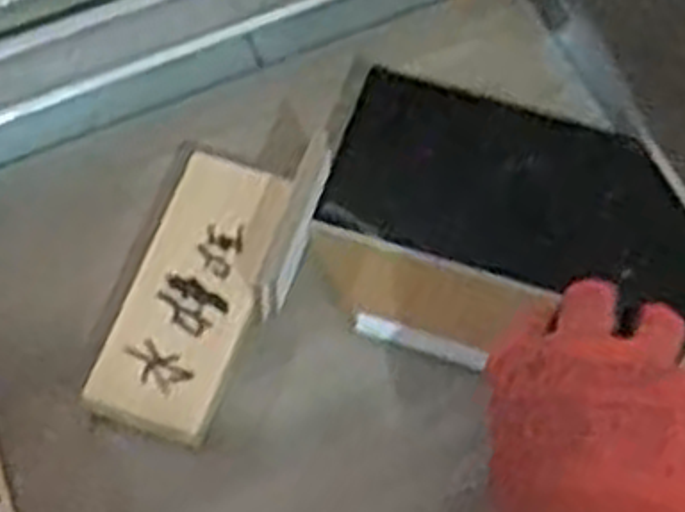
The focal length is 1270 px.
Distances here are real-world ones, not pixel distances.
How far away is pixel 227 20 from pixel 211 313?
14.4cm

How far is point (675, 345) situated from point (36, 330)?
259 millimetres

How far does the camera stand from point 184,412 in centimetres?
50.6

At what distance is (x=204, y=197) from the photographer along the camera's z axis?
548 mm

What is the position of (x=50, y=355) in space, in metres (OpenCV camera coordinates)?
(-0.122, 0.042, 0.524)

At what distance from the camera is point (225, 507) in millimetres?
492

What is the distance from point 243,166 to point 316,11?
3.48 inches

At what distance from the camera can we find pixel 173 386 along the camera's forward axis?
508 mm

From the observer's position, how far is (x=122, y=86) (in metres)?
0.573

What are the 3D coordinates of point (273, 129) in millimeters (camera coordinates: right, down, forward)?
(-32, -58, 587)

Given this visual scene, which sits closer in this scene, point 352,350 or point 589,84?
point 352,350

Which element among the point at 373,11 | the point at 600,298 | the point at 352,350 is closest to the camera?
the point at 600,298

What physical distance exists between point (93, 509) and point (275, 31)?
23.6 cm

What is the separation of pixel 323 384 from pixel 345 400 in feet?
0.037

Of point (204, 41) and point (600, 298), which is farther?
point (204, 41)

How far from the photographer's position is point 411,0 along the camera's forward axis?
1.974ft

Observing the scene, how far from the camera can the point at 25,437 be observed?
0.505m

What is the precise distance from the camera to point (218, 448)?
50.4 centimetres

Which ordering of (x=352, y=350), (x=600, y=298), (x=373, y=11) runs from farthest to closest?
(x=373, y=11)
(x=352, y=350)
(x=600, y=298)

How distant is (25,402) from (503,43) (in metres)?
0.278

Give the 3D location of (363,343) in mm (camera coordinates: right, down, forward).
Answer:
(9, 37, 534)

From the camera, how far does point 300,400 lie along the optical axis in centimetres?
52.0

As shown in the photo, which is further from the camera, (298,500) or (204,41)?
(204,41)
